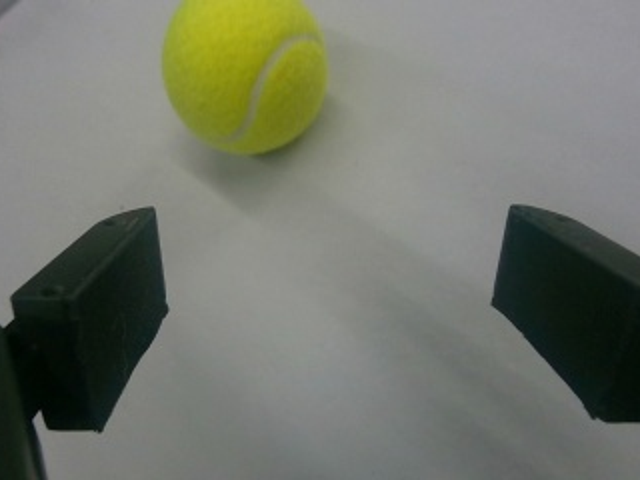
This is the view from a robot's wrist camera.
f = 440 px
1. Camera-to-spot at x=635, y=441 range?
0.123 m
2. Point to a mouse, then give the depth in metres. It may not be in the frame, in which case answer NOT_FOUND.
NOT_FOUND
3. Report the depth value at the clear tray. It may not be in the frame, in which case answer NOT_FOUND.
NOT_FOUND
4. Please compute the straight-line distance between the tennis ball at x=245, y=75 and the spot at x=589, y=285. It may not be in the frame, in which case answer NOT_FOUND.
0.118 m
